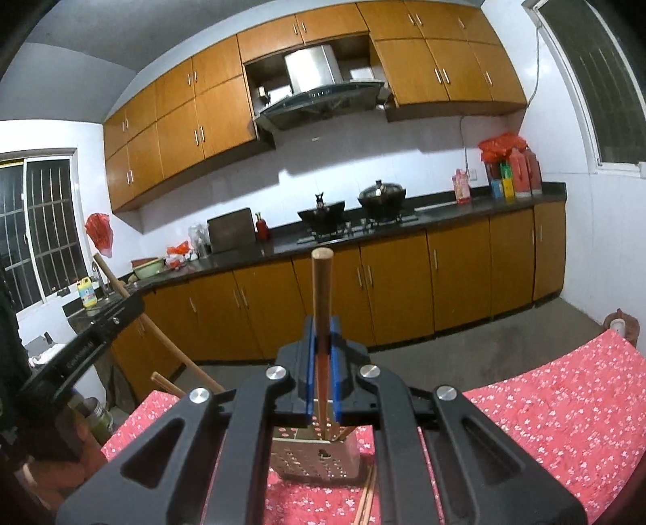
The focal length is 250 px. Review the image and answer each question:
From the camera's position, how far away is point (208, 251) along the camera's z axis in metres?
1.972

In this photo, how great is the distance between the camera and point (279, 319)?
1.483 m

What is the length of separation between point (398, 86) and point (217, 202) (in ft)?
5.422

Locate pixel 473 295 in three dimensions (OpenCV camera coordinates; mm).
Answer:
(925, 193, 1309)

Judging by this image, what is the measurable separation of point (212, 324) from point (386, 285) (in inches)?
46.00

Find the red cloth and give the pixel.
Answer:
(545, 404)

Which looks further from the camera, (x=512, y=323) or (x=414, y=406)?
(x=512, y=323)

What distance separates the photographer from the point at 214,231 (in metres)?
1.919

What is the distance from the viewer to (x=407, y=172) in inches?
66.53

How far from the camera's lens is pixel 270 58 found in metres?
1.272

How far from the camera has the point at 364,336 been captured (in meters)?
1.465

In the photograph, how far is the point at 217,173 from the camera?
1.862 m

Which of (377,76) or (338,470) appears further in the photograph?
(377,76)

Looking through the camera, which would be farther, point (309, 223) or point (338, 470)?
point (309, 223)

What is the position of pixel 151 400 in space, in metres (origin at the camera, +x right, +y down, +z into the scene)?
(-0.459, 0.369, 0.471)

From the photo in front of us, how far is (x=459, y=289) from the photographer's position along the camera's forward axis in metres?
1.310

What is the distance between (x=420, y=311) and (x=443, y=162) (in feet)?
3.748

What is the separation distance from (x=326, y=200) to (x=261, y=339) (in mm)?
1096
